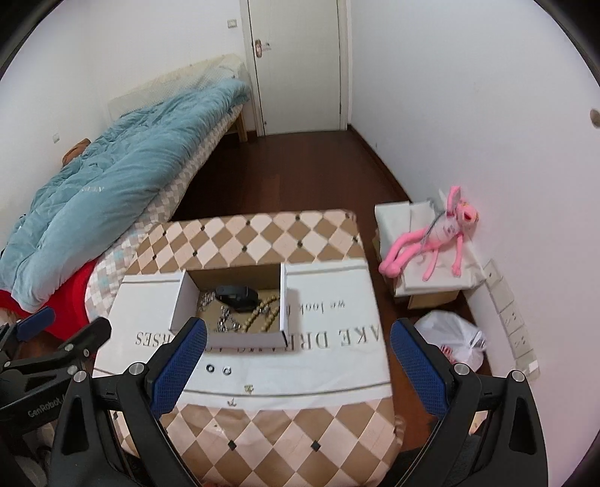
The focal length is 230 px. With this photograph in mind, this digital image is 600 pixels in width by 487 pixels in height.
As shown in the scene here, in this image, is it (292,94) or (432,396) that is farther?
(292,94)

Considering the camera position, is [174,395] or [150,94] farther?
[150,94]

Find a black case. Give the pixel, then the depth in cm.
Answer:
(236, 294), 35.9 cm

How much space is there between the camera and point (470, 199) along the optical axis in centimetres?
66.1

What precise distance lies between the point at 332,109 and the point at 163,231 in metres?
2.110

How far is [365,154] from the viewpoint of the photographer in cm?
174.4

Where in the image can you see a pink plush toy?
[435, 236]

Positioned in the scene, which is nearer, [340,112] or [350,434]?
[350,434]

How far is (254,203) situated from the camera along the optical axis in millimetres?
1345

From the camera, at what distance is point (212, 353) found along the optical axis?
1.121 ft

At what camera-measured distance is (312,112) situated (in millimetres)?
1991

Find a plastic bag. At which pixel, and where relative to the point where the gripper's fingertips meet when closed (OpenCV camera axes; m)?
[454,337], offset (0.496, 0.228, 0.450)

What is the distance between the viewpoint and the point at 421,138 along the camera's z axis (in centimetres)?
90.2

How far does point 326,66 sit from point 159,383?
7.830ft

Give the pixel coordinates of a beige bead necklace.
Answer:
(263, 311)

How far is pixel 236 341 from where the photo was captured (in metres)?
0.321

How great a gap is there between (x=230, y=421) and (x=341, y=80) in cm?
245.9

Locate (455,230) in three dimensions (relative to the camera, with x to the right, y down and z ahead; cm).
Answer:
(56.3, -8.6, 68.4)

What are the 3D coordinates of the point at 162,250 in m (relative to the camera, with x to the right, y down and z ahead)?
(-0.340, -0.010, 0.508)

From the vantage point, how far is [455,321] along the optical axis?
0.618m

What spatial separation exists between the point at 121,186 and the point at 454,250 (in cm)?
113.4

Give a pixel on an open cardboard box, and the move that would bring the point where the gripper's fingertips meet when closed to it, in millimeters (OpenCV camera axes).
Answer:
(180,304), offset (-195, 45, 211)
